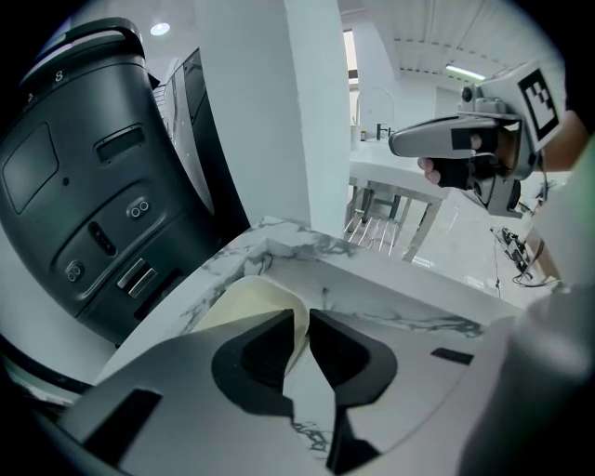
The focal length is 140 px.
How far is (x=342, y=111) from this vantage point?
222 millimetres

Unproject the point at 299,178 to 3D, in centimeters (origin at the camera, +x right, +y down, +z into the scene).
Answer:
(0.0, -9.6, 21.2)

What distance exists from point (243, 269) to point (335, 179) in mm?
261

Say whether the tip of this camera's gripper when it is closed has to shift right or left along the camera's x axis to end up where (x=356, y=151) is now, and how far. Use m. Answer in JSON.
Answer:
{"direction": "right", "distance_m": 0.250}

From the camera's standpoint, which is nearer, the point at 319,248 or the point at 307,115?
the point at 319,248

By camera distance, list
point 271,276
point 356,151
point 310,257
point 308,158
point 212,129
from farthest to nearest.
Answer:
1. point 356,151
2. point 212,129
3. point 308,158
4. point 271,276
5. point 310,257

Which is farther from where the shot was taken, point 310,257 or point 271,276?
point 271,276

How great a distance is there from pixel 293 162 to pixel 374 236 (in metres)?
0.949

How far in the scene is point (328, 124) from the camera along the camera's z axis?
7.91 inches

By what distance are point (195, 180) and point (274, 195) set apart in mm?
566

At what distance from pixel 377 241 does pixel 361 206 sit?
331 millimetres

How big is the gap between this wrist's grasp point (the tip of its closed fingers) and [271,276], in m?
0.058

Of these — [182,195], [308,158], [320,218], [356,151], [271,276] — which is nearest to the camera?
[271,276]

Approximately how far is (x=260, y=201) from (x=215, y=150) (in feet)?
1.146

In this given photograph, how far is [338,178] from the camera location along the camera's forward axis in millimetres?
304

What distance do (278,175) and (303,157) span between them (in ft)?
0.209

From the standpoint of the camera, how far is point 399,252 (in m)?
0.893

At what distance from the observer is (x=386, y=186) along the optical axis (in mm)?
335

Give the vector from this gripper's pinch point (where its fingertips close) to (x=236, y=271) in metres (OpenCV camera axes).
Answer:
(-0.068, -0.023, 0.016)

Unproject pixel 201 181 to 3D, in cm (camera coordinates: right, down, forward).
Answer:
(-46.5, -27.2, 55.7)

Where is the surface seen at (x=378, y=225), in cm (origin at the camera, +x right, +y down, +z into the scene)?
(63.0, -11.0, 103.3)

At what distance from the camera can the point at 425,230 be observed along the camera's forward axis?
34.5 centimetres

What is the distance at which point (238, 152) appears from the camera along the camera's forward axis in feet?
0.833

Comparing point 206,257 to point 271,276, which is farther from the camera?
point 206,257

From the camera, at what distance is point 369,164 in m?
0.334

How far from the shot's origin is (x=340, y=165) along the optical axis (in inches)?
11.47
